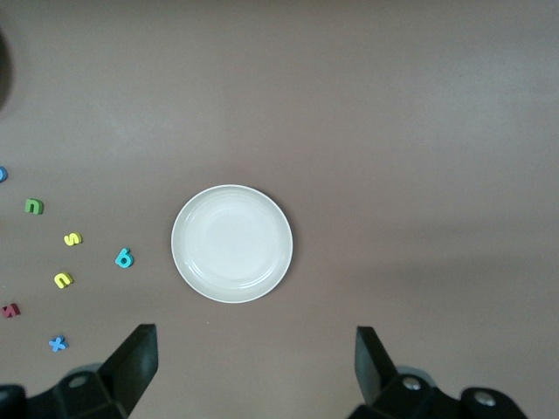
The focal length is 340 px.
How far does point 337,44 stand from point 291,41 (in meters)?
0.07

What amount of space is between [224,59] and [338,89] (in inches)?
7.29

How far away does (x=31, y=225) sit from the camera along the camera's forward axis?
0.58 meters

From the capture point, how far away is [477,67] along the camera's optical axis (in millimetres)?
520

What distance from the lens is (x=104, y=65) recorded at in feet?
1.77

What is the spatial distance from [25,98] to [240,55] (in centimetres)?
36.3

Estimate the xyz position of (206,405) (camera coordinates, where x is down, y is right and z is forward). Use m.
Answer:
(0.363, -0.140, 0.625)

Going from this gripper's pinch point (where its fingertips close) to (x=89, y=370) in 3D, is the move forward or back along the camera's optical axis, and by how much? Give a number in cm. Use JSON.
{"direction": "back", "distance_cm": 5.1}

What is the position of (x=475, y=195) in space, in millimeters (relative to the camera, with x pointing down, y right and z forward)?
(-24, 318, 550)

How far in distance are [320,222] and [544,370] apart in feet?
1.56

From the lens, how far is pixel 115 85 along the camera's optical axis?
1.781ft

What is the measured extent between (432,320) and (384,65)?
1.424ft

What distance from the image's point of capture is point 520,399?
0.60m

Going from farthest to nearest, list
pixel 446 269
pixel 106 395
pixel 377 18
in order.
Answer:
1. pixel 446 269
2. pixel 377 18
3. pixel 106 395

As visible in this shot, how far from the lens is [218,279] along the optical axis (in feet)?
1.90

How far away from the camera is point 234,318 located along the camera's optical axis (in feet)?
1.96

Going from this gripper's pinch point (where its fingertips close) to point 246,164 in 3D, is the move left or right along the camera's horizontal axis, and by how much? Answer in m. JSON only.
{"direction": "left", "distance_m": 0.046}

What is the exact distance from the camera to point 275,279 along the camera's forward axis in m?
0.56

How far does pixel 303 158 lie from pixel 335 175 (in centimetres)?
5.9

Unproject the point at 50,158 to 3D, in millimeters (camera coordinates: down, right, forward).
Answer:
(-89, -391, 565)

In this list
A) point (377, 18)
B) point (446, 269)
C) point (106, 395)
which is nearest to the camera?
point (106, 395)

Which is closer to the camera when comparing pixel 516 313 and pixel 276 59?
pixel 276 59

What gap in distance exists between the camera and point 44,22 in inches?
21.00

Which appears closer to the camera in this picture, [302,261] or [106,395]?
[106,395]

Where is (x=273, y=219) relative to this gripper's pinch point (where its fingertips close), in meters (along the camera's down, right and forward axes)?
(-0.046, -0.002, 0.391)

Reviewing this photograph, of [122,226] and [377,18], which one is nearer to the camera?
[377,18]

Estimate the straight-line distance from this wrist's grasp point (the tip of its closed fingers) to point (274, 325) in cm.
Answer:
45.5
